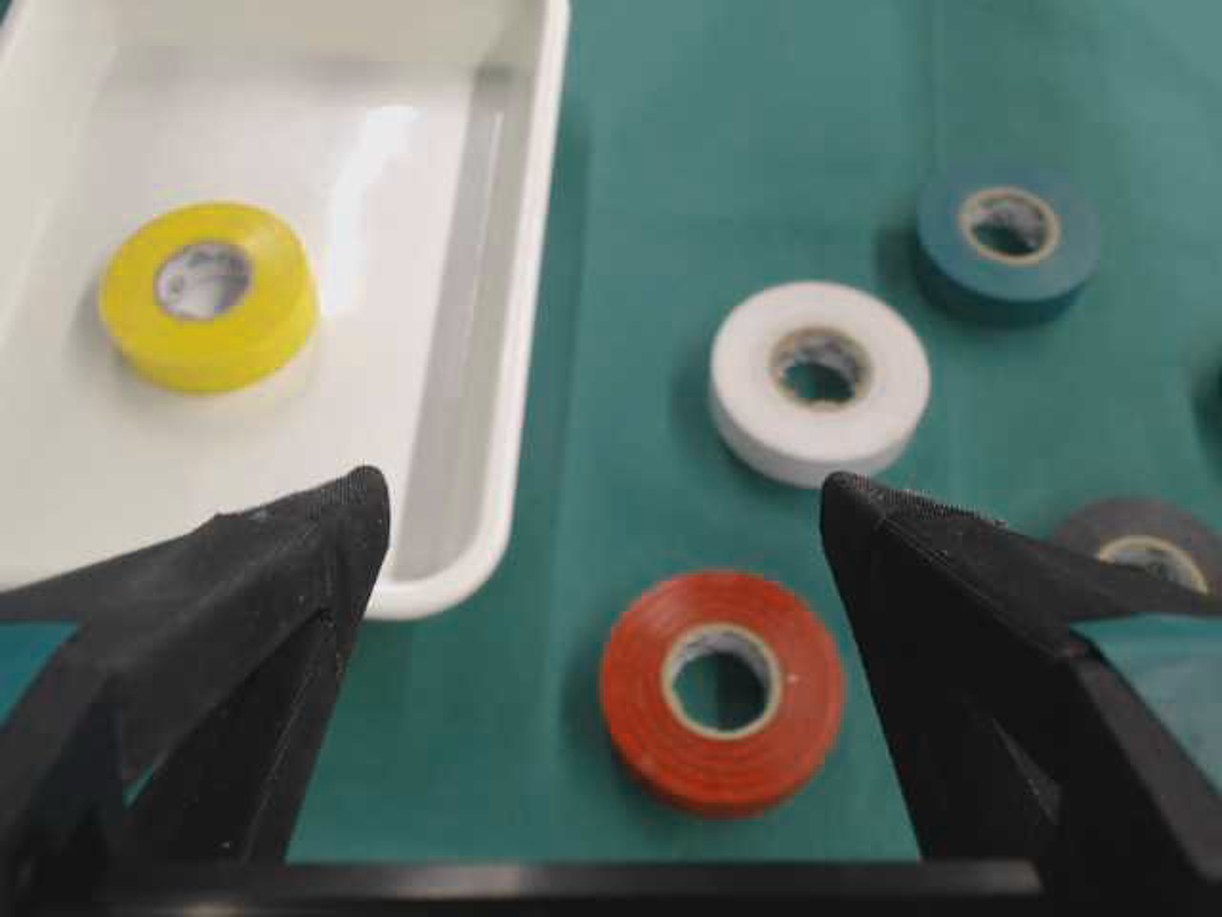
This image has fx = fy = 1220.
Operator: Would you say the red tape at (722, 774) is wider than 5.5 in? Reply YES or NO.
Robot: NO
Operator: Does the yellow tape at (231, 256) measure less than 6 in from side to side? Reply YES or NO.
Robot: YES
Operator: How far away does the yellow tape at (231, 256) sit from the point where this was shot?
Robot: Maybe 17.6 in.
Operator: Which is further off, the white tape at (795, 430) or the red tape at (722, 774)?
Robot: The more distant is the white tape.
